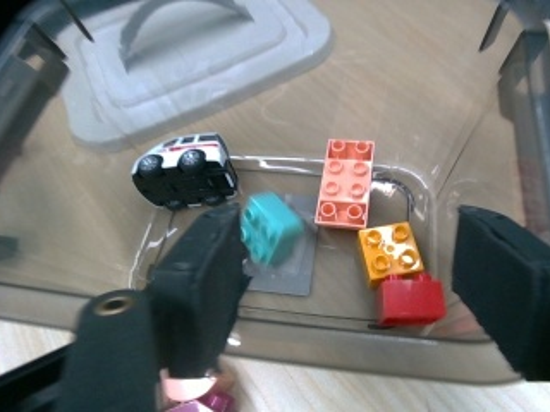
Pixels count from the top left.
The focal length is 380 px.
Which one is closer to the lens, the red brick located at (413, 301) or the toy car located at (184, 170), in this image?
the red brick
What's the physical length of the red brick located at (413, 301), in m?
around 0.034 meters
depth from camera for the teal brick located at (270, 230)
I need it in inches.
around 9.1 inches
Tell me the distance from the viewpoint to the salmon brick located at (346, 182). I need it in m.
around 0.241 meters
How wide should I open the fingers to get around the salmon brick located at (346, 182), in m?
around 0.031 meters
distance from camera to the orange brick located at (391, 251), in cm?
around 21.8 centimeters
